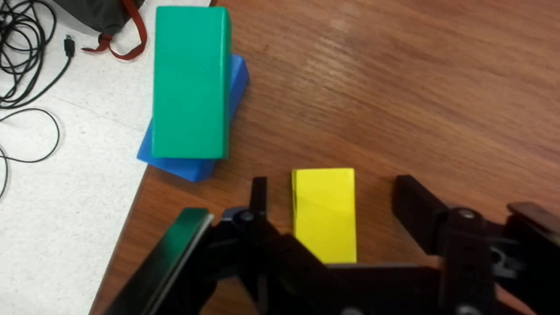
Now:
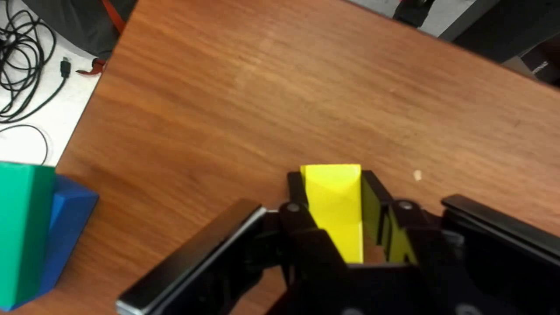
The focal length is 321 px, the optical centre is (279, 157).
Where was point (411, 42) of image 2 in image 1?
out of view
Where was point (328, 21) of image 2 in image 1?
out of view
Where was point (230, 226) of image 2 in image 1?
on the gripper
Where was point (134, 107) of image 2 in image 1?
out of view
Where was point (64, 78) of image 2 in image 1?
[69, 57]
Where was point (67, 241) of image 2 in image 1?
hidden
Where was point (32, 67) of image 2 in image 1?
[34, 48]
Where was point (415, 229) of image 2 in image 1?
on the gripper
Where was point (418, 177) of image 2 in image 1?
out of view
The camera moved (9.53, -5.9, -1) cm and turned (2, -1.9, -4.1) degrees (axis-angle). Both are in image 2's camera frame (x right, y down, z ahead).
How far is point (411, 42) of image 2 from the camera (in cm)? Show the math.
Match in image 1: out of view, so can't triangulate
Depth ≈ 18.3 cm
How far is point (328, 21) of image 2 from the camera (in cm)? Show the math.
Match in image 1: out of view, so can't triangulate
Depth ≈ 18.6 cm
